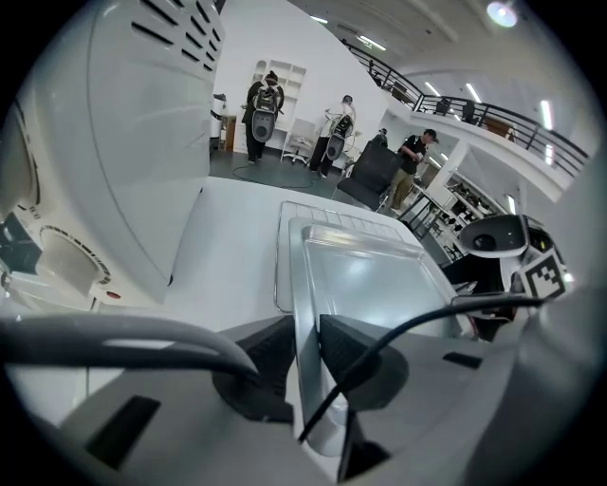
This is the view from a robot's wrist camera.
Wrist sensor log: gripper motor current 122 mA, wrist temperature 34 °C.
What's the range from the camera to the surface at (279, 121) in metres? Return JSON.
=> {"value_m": 2.32}
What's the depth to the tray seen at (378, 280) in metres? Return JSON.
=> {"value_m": 0.18}
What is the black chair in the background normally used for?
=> It is normally used for sitting on.
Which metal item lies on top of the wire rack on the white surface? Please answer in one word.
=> Tray
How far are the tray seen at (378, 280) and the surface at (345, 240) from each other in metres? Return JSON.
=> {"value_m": 0.07}
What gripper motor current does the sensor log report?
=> The reported gripper motor current is 122 mA.
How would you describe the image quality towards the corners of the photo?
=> Dark, with heavy fisheye vignetting.
